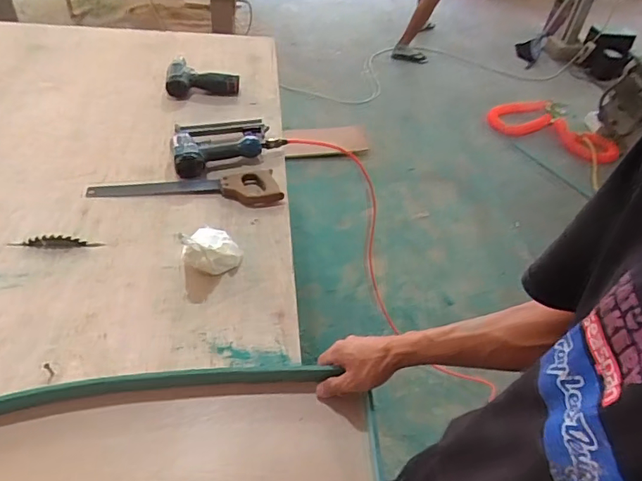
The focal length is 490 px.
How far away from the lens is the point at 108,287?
32.29 inches

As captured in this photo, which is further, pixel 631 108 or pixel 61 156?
pixel 631 108

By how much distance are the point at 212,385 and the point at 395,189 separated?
5.669 feet

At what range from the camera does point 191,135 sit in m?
1.090

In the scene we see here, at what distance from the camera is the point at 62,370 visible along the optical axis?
0.702 meters

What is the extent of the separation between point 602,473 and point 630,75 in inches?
100.21

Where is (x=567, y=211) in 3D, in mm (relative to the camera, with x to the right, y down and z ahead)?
(1090, -129, 2146)

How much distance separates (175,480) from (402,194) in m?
1.806

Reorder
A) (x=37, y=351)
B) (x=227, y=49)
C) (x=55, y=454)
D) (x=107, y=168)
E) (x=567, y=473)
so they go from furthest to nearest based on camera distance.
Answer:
(x=227, y=49), (x=107, y=168), (x=37, y=351), (x=55, y=454), (x=567, y=473)

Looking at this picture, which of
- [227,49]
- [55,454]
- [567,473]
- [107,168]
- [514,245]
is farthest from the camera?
[514,245]

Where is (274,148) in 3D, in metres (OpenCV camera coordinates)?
(-0.105, -0.209, 1.094)

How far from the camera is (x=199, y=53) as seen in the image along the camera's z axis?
133.2 centimetres

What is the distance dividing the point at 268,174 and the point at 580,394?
2.718 feet

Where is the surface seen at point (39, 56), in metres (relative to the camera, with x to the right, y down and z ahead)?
(-0.795, -0.519, 1.370)

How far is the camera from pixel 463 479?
0.389 metres

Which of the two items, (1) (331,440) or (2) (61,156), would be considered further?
(2) (61,156)

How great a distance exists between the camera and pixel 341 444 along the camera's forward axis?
0.648m

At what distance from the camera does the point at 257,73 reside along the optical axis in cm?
138.7

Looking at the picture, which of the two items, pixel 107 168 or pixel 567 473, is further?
pixel 107 168

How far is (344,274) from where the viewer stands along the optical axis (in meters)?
1.892

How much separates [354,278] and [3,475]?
1415 mm

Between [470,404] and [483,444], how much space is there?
1278mm

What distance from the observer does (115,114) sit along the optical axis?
46.44 inches
